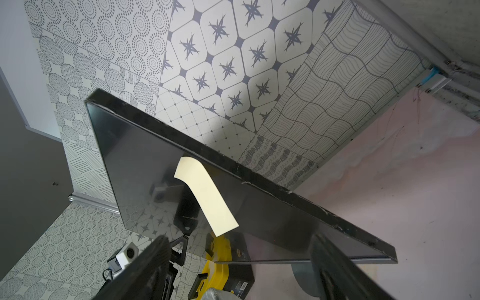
**Estimate how far the pale yellow sticky note at (x=190, y=172) sits to the left or right of the gripper tips. In millimetres, please.**
left by 46

**Horizontal alignment with the black monitor at (x=142, y=147) requires moving which way, left or right?**
left

**In the wrist-mounted camera's frame, is an up or a down shift needed to point at the black monitor at (x=142, y=147)?**
up

**What forward advance puts the fingertips level with the black monitor at (x=142, y=147) in millimetres?**
75

**How much more forward travel do the fingers need to be level with the pale yellow sticky note at (x=190, y=172) in millimetres?**
71

